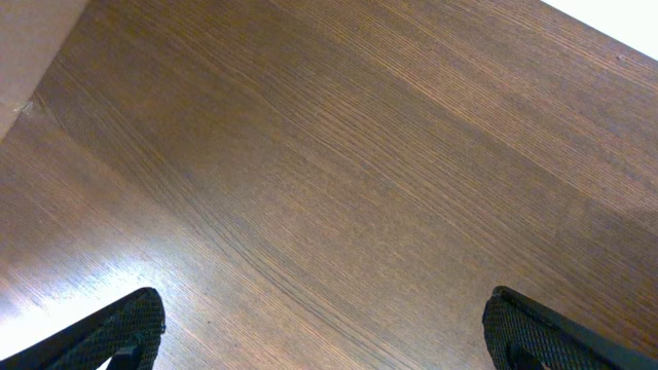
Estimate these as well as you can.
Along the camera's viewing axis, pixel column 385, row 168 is 36 cm out.
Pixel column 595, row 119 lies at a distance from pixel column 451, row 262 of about 21 cm.
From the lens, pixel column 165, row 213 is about 40 cm away.
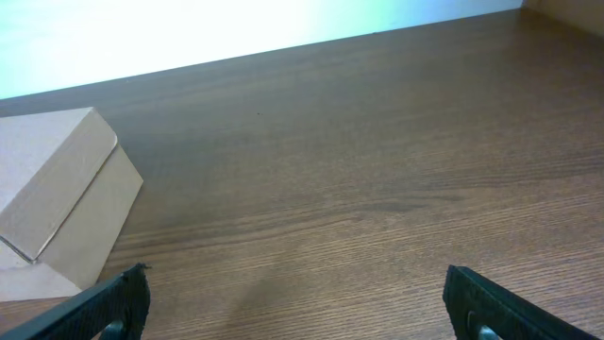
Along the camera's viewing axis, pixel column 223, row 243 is 28 cm out.
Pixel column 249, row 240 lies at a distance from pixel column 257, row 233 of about 1 cm.
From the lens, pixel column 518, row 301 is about 7 cm away.
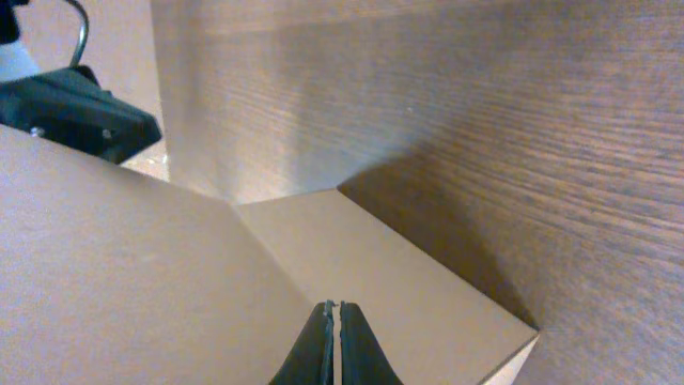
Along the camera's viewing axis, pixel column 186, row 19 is 60 cm out.
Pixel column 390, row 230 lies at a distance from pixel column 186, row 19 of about 56 cm.
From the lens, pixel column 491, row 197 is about 20 cm away.
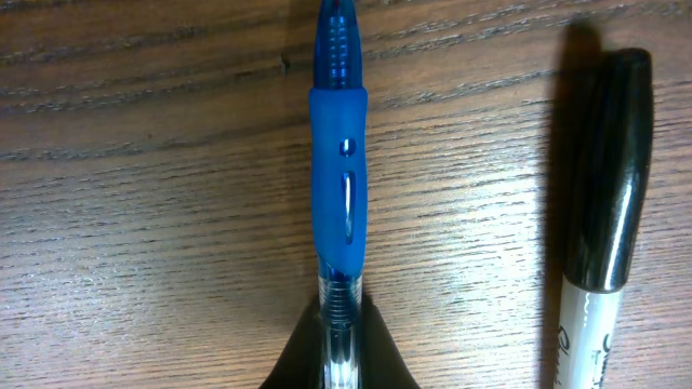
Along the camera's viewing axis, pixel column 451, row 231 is 9 cm out.
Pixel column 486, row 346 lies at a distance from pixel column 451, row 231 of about 4 cm.
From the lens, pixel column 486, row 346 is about 10 cm away.
